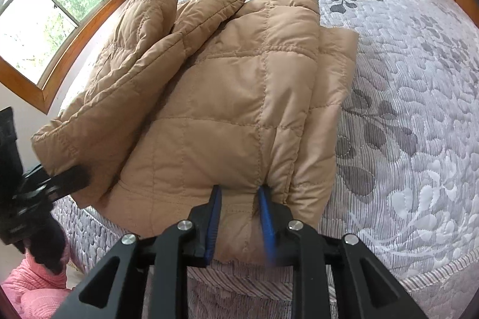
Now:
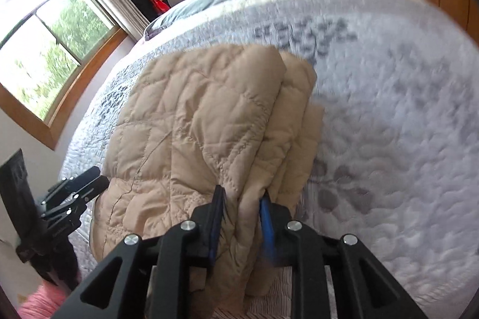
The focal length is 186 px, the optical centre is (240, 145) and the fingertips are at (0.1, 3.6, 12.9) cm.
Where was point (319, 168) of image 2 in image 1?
[362, 100]
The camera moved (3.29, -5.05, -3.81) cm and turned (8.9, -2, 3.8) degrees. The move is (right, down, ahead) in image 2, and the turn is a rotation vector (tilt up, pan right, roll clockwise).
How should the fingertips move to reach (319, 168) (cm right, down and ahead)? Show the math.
Match in image 1: (362, 100)
Lens distortion: too large to triangulate
Estimated depth ≈ 18.2 cm
Right of the camera ≈ 8.3 cm
Down from the camera ≈ 2.3 cm
Offset = (right, down, depth) - fingertips = (8.3, 2.3, 18.2) - (0.1, 3.6, 12.9) = (8.2, -1.3, 5.3) cm
Between the fingers? no
